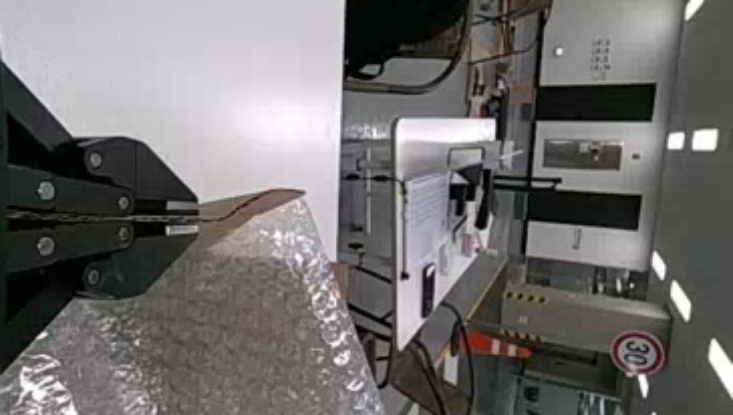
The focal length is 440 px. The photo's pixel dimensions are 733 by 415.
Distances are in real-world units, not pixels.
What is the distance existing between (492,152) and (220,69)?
1149 millimetres

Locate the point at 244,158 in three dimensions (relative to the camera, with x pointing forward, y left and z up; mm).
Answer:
(409, 113, 46)

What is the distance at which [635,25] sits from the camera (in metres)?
8.151

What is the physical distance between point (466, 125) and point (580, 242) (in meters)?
8.694

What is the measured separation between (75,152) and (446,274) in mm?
1399

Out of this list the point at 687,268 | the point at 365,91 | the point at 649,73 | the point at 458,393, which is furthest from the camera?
the point at 649,73

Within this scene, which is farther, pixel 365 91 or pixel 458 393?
pixel 458 393

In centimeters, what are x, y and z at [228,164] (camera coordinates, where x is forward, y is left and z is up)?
(39.1, 12.3, 3.9)

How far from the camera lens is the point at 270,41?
0.424 metres

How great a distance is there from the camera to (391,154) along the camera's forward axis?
3.383 ft

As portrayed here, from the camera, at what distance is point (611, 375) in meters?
9.086

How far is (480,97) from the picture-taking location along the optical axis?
15.218 ft

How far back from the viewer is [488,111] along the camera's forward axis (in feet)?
16.113

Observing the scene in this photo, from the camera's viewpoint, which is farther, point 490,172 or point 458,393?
point 458,393

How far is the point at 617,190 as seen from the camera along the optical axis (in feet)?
28.420

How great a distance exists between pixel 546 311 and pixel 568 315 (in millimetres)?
359

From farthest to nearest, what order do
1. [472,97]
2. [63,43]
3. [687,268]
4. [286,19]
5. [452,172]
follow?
[687,268], [472,97], [452,172], [286,19], [63,43]

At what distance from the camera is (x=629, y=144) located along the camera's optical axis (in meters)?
8.468

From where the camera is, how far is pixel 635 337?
413.0cm

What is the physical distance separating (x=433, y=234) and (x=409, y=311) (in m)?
0.243

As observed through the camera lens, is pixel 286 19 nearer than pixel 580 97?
Yes

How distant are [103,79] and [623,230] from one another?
9.997 metres

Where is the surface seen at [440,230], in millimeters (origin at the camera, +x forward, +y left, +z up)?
(1332, -226, -71)
